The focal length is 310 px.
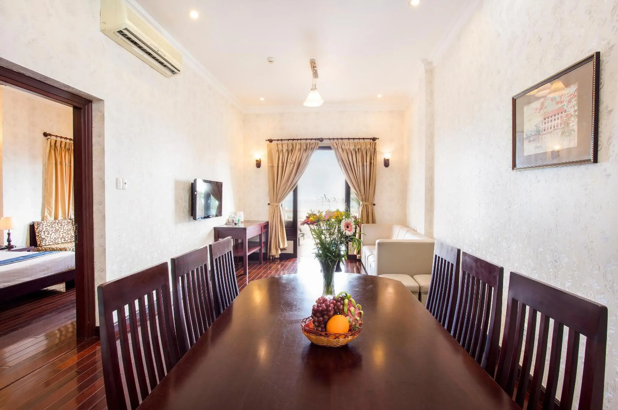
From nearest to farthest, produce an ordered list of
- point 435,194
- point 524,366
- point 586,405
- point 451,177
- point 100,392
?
point 586,405 → point 524,366 → point 100,392 → point 451,177 → point 435,194

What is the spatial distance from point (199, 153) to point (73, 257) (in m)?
2.14

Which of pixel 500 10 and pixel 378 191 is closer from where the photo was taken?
pixel 500 10

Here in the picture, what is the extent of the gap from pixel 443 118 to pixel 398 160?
2275 millimetres

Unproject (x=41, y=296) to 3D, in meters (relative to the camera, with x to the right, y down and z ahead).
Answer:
(-3.24, 1.11, 3.70)

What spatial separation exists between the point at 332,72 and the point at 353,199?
2452mm

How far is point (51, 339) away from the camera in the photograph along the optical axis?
8.49 feet

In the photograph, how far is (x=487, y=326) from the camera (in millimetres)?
1293

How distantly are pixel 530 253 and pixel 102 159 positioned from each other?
3.25 meters

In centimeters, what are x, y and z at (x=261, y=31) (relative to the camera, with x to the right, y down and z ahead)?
(-50, -184, 324)

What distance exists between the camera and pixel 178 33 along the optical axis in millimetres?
3281

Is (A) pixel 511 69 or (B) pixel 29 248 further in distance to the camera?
(B) pixel 29 248

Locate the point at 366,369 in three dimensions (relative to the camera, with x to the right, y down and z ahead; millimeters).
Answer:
(181, 515, 953)

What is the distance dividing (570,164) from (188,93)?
3.96m

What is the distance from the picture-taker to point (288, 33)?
328cm

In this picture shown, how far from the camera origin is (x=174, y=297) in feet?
4.23

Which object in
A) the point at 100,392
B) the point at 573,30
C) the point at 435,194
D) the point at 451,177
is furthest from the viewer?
the point at 435,194

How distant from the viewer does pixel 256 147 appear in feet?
19.9

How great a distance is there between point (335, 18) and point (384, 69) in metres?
1.45

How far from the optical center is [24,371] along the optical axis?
2.12 m

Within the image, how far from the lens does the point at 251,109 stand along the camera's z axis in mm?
6016

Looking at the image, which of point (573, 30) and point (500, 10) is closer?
point (573, 30)

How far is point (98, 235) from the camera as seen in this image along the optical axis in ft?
8.44
